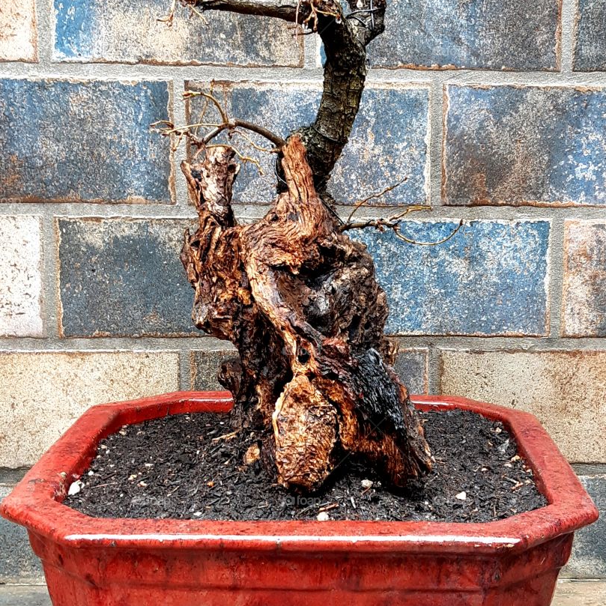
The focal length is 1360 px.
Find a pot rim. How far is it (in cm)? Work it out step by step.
Position in the image: (288, 535)
Edges: (15, 491), (595, 511)
Size in the image = sqrt((595 - 15)^2 + (511 - 491)^2) = 580 px
Physical size: about 37.2 cm
Depth = focal length * physical size / size in the image = 1360 * 37.2 / 580 = 87.2 cm
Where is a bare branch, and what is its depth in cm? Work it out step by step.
Position in the image: (396, 228)
Edges: (342, 225), (461, 229)
Size in the image = sqrt((461 - 342)^2 + (229 - 225)^2) = 119 px
Physical size: about 8.9 cm
Depth = focal length * physical size / size in the image = 1360 * 8.9 / 119 = 101.7 cm
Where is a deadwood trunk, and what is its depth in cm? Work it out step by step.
Position in the image: (300, 313)
Edges: (228, 146), (338, 465)
Size in the image = sqrt((338 - 228)^2 + (465 - 146)^2) = 337 px
Physical size: about 23.7 cm
Depth = focal length * physical size / size in the image = 1360 * 23.7 / 337 = 95.6 cm
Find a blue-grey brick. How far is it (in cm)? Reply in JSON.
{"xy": [137, 20], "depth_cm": 117.5}
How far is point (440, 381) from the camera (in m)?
1.228
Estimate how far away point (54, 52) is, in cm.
118.0
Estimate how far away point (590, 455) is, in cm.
123.5
